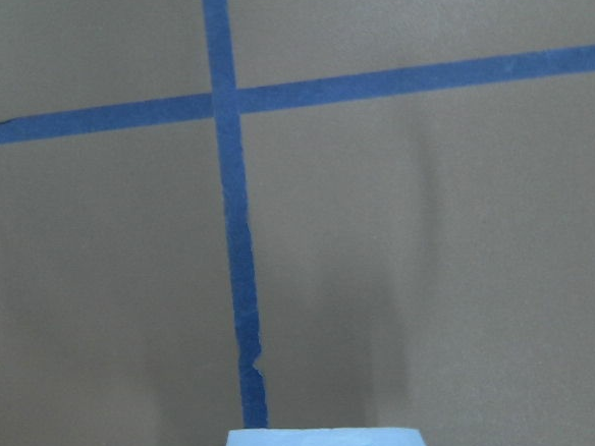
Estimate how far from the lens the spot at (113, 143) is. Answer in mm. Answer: Around 191 mm.
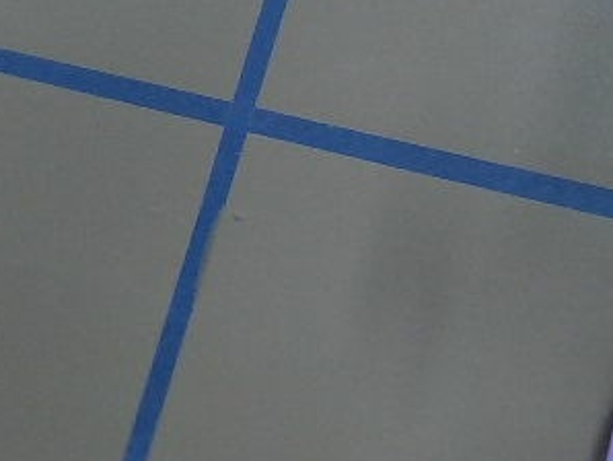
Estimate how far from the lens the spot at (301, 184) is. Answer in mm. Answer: Around 367 mm.
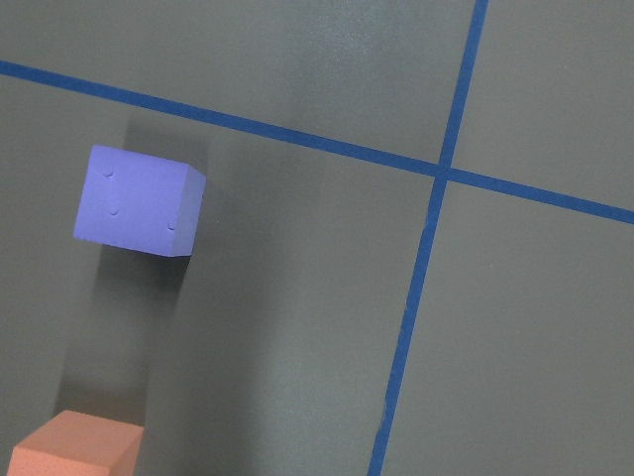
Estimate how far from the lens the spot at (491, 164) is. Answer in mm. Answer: Around 358 mm.
